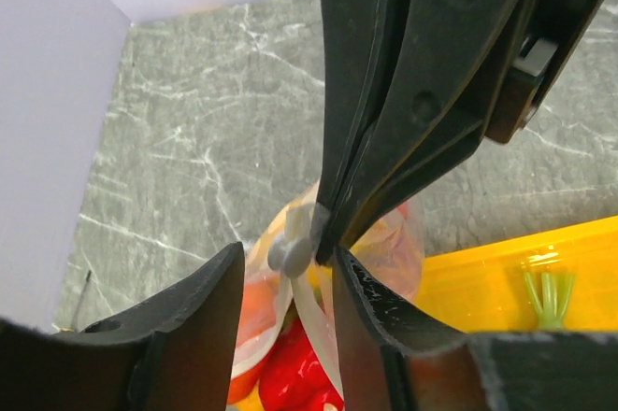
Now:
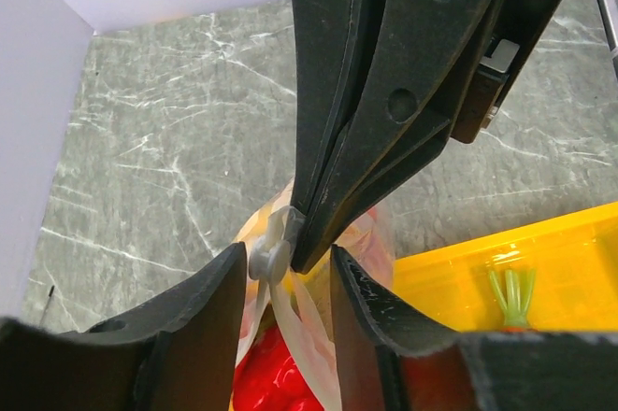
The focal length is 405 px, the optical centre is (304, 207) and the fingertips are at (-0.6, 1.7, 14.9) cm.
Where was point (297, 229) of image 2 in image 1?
[322, 224]
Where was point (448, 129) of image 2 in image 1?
[481, 129]
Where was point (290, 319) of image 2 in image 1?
[313, 313]
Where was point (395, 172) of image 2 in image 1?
[425, 171]
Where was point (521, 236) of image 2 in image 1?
[560, 238]
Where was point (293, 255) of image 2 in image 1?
[318, 249]
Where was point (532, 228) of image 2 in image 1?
[572, 230]
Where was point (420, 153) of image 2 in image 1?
[451, 152]
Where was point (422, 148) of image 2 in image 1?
[453, 147]
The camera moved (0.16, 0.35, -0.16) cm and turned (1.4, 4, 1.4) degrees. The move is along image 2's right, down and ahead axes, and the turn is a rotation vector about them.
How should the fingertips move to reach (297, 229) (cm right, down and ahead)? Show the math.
Match in image 1: (322, 224)
Lens distortion: small
Corrected for the turn = (322, 224) rotated by (-1.4, -4, -1.4) degrees = (294, 234)
Parallax in y = 234 - 229 = 5 px, too small to triangulate
Estimated depth ≈ 14.5 cm
Right of the camera = (x - centre x) * depth / focal length = (297 - 304) * 14.5 / 405 = -0.3 cm
Down from the camera = (y - centre y) * depth / focal length = (229 - 207) * 14.5 / 405 = 0.8 cm
Offset = (right, down, depth) - fingertips = (-0.3, 0.8, 14.5) - (-0.6, 1.7, 14.9) = (0.3, -0.9, -0.4) cm
Is that point where the fingertips would close? yes
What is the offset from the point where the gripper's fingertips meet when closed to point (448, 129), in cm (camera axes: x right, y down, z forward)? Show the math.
Match in image 1: (481, 129)
Lens distortion: small
Corrected for the turn = (481, 129) rotated by (-1.4, -4, -1.4) degrees = (446, 137)
Parallax in y = 137 - 129 = 8 px, too small to triangulate
Estimated depth ≈ 14.7 cm
Right of the camera = (x - centre x) * depth / focal length = (448 - 304) * 14.7 / 405 = 5.2 cm
Down from the camera = (y - centre y) * depth / focal length = (129 - 207) * 14.7 / 405 = -2.8 cm
Offset = (right, down, depth) - fingertips = (5.2, -2.8, 14.7) - (-0.6, 1.7, 14.9) = (5.8, -4.5, -0.2) cm
Is that point where the fingertips would close? no
